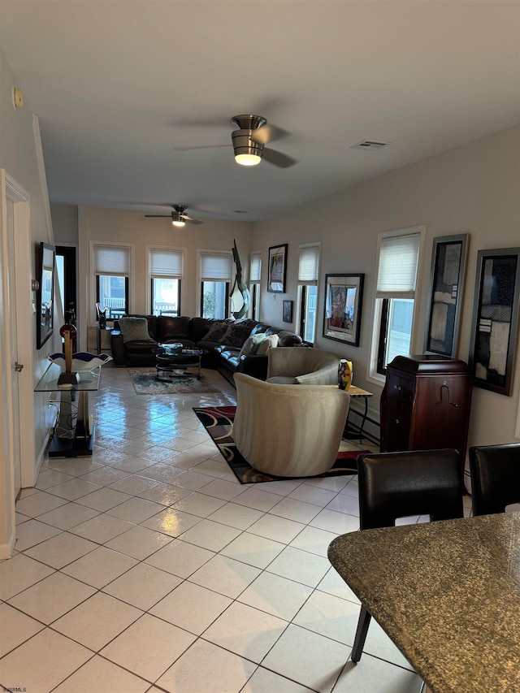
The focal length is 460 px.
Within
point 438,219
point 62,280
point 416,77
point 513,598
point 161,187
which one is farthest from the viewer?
point 62,280

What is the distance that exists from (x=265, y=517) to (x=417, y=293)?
2.42 meters

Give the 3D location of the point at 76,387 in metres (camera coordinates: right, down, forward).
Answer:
(-1.50, 0.33, 3.75)

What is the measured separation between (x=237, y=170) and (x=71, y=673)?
4502 millimetres

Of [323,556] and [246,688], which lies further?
[323,556]

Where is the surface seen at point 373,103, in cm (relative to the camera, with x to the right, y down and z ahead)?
(74, -158, 298)

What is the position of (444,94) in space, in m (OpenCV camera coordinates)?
(1.12, -1.53, 2.78)

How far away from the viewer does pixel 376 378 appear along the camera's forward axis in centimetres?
491

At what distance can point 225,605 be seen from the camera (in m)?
2.28

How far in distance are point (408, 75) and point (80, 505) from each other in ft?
11.2

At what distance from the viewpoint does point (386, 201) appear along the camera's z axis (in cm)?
474

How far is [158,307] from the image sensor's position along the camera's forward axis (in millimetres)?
9203

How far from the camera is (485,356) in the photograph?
3426 millimetres

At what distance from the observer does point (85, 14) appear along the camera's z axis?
213cm

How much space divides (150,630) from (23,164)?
2996 mm

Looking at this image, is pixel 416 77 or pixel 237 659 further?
pixel 416 77

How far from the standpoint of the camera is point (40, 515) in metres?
3.05

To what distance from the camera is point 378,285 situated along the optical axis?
4848mm

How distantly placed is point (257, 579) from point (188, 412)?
3256 millimetres

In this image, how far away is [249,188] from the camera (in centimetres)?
593

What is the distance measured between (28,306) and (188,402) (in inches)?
120

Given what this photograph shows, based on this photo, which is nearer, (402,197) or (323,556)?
(323,556)

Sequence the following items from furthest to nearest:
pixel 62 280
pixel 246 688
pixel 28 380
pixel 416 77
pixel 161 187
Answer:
pixel 62 280 > pixel 161 187 > pixel 28 380 > pixel 416 77 > pixel 246 688
